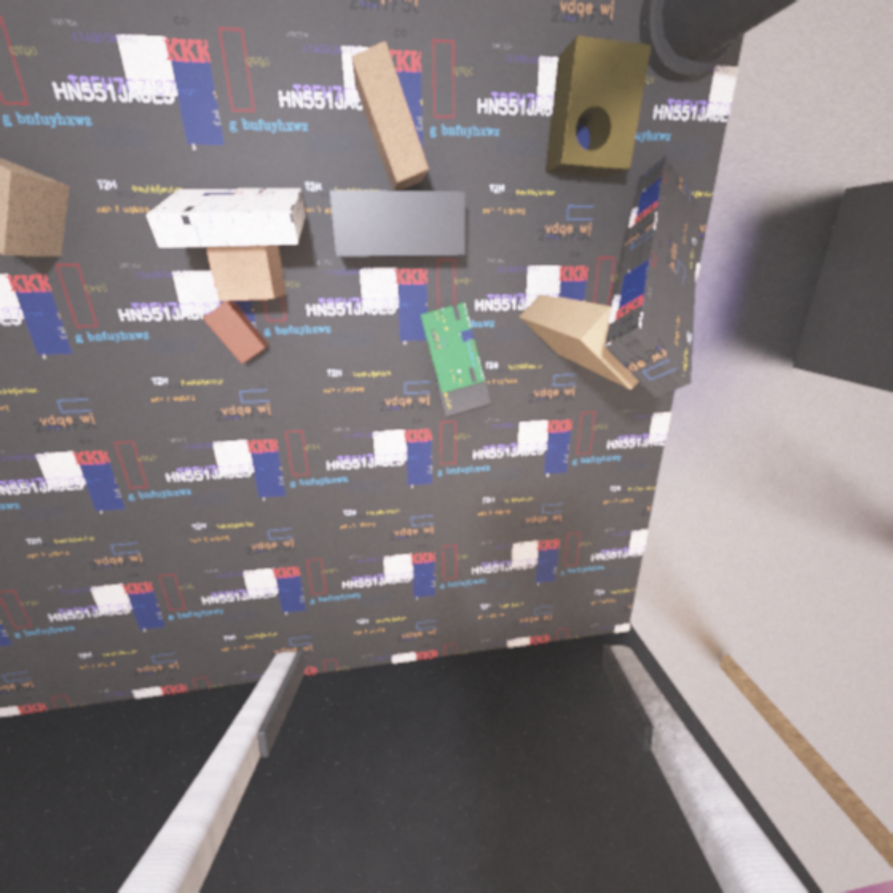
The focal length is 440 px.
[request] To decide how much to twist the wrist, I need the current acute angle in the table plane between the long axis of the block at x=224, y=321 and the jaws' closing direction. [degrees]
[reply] 59
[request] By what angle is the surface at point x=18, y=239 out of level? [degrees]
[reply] 90
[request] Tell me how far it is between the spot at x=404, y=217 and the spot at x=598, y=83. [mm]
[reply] 199
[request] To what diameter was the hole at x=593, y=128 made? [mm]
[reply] 33
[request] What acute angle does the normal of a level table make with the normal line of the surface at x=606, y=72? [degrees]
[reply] 0
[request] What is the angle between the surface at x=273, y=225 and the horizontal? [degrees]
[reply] 19
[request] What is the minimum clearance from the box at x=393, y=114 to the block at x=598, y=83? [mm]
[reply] 123
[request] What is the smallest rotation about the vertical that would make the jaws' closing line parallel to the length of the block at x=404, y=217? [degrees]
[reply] 1
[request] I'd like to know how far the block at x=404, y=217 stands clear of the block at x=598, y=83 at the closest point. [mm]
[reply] 92
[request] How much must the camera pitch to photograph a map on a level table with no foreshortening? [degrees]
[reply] 24
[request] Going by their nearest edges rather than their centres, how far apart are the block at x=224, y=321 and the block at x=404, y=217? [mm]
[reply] 111
